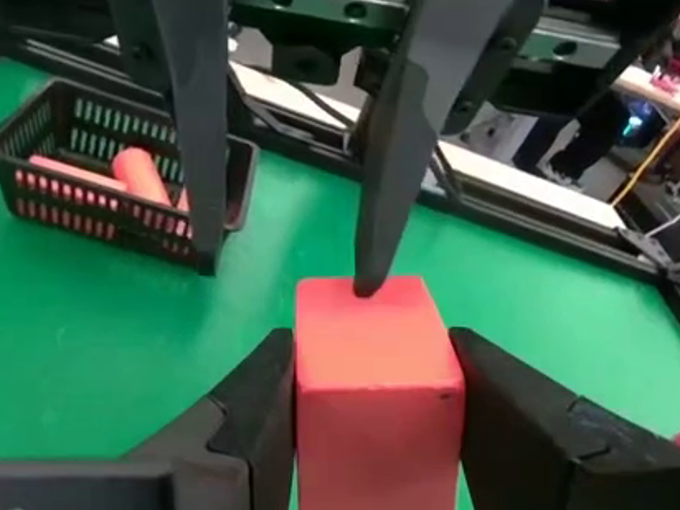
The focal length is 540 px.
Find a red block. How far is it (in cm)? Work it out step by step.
Pixel: (378, 372)
Endpoints: (297, 415), (462, 415)
Apparent size = 462 - 297 = 165 px
Real size ≈ 2.7 cm
Distance = focal length × real size / apparent size = 540 × 2.7 / 165 = 8.8 cm
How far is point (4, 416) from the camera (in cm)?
24.2
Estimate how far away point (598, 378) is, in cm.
42.5
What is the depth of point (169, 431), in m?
0.065
